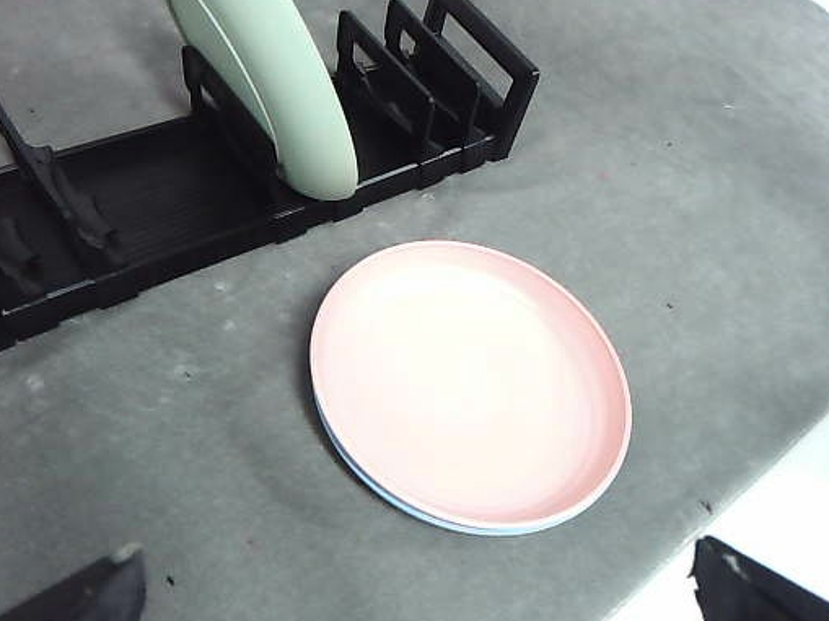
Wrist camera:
Q: In the actual world, the black rack near (44, 238) is how far from the pink plate near (471, 393)?
(a) 56.8 centimetres
(b) 39.8 centimetres
(c) 27.9 centimetres
(d) 81.0 centimetres
A: c
Q: What's the pink plate near (471, 393)'s width?
(a) 20.1 centimetres
(b) 8.5 centimetres
(c) 31.0 centimetres
(d) 13.1 centimetres
A: a
Q: depth from camera for the black rack near (44, 238)
(a) 45.5 centimetres
(b) 182.3 centimetres
(c) 91.1 centimetres
A: a
